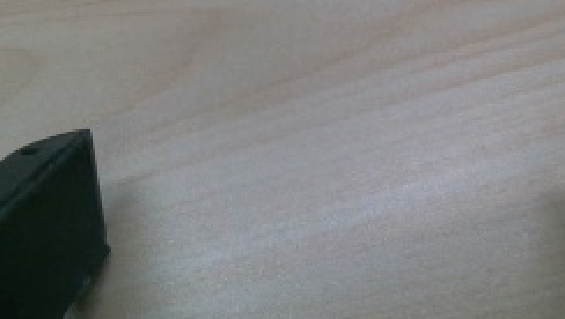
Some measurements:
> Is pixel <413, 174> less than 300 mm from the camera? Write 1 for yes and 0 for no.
1
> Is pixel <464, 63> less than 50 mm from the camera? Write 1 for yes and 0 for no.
0
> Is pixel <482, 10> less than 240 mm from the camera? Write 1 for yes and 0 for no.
1
